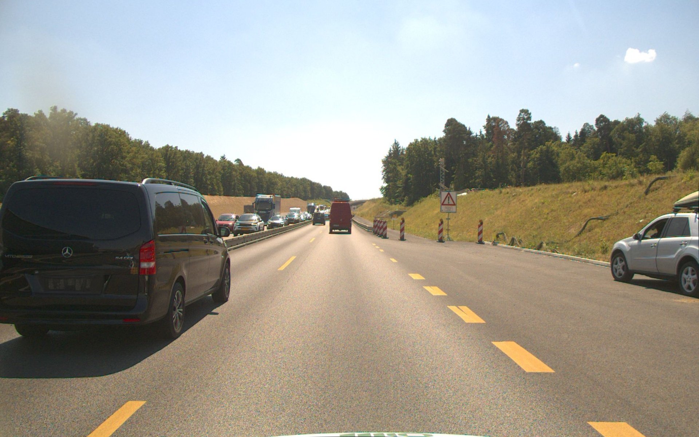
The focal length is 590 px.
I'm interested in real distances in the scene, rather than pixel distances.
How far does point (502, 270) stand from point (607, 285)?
3.84 m

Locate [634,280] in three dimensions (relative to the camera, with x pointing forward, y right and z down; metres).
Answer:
(15.48, 7.36, 1.63)

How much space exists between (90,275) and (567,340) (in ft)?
18.6

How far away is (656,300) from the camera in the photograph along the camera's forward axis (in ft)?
37.9

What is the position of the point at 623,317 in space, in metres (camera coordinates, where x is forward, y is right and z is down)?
(9.49, 4.33, 1.57)

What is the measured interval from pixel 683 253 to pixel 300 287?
8.41 meters

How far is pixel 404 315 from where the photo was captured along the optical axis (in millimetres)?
9343

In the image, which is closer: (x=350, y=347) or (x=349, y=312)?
(x=350, y=347)

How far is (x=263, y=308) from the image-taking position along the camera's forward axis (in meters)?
9.78

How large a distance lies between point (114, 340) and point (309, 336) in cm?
265

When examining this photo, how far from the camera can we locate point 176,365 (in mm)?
6061

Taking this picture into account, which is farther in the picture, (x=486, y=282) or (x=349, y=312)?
(x=486, y=282)

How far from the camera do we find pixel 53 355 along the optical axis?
626 cm

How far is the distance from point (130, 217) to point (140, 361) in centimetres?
148

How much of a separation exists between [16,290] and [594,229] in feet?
88.9

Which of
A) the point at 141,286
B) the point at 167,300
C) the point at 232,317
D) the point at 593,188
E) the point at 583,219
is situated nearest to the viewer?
the point at 141,286

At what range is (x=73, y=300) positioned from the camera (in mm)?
5525

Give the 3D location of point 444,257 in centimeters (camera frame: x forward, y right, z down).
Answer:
(2299, 350, 159)

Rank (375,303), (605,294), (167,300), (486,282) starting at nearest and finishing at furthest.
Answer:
(167,300), (375,303), (605,294), (486,282)

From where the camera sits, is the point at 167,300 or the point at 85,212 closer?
the point at 85,212

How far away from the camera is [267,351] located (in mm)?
6854

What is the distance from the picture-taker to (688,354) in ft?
22.3

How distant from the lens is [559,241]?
94.9ft
